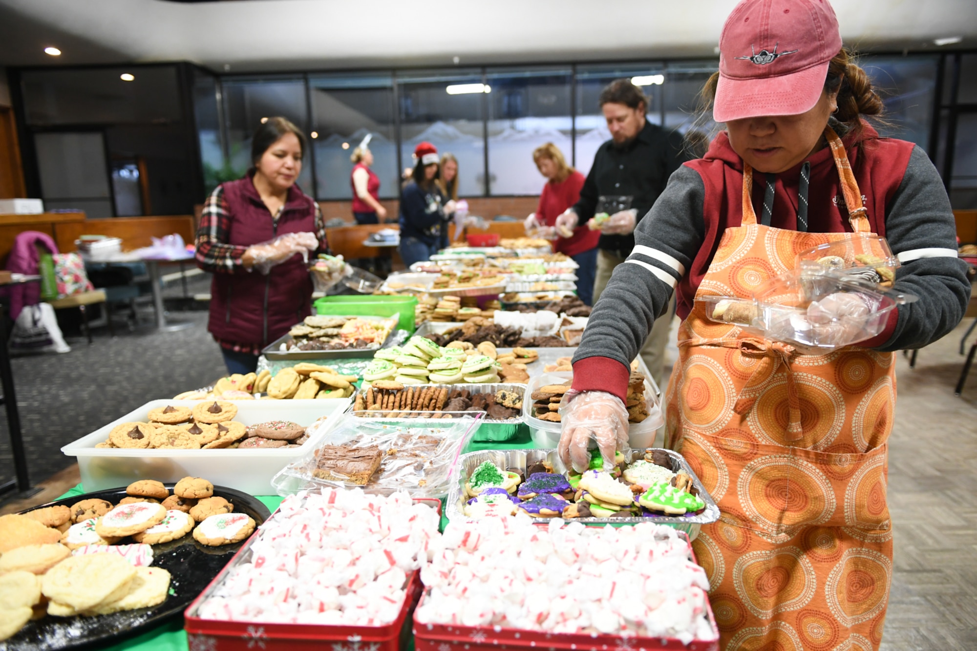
Prompt: Work out how far the shortbread cookie at x=87, y=580 is from the camera's viewpoint.
(A) 27.2 in
(B) 50.7 in
Response: A

Prompt: Nearer to camera: the aluminum foil pan at x=555, y=461, or the green plastic bin at x=370, y=307?
(A) the aluminum foil pan
(B) the green plastic bin
Response: A

Prompt: Estimate how far from the lens the clear plastic food container at x=853, y=258 is.
(A) 17.5 in
(B) 9.8 in
(C) 31.1 in
(D) 5.5 in
Response: C

Prompt: Camera distance of the surface at x=873, y=280?
(A) 61.2 in
(B) 30.2 in
(C) 7.3 in
(D) 14.9 in
Response: B

Prompt: Please tell me the depth of the surface at x=846, y=418 as seen from the camera.
(A) 16.2 in
(B) 32.4 in
(C) 8.1 in
(D) 64.9 in
Response: B

Prompt: At what distance from the camera does the surface at x=222, y=467 appear?
(A) 16.6 in
(B) 176.3 in
(C) 36.5 in
(D) 80.2 in
Response: C

